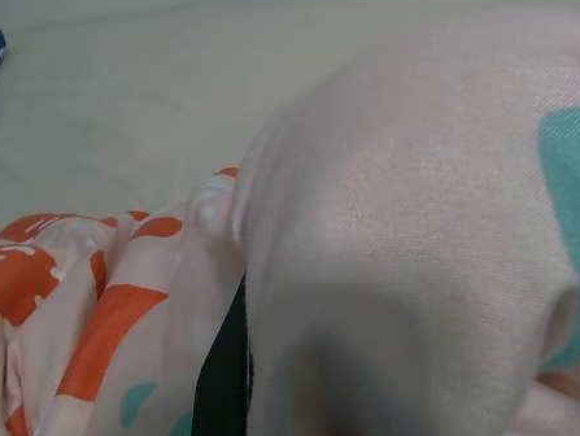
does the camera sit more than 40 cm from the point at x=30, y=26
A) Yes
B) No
A) Yes
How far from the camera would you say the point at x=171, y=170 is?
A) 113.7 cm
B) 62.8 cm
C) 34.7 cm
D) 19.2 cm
B) 62.8 cm
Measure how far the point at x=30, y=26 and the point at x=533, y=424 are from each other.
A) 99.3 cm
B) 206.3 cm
A) 99.3 cm
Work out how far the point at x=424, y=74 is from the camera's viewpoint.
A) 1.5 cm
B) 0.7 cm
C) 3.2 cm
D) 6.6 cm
D) 6.6 cm
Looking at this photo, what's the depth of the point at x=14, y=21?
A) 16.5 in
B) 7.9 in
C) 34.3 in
C) 34.3 in
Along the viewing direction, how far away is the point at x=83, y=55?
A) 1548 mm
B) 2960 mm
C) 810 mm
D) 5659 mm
C) 810 mm
